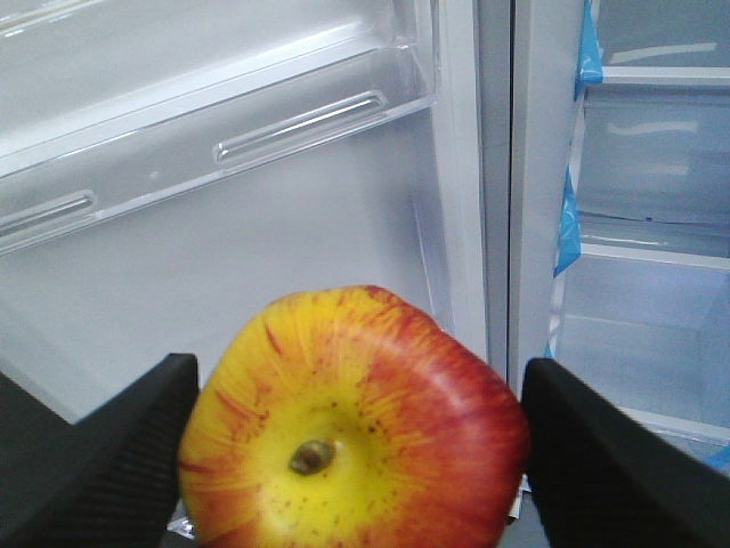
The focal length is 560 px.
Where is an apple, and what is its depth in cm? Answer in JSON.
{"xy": [348, 427], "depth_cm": 9.8}
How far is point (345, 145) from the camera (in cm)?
35.7
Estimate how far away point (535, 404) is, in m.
0.105
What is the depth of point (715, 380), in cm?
101.1
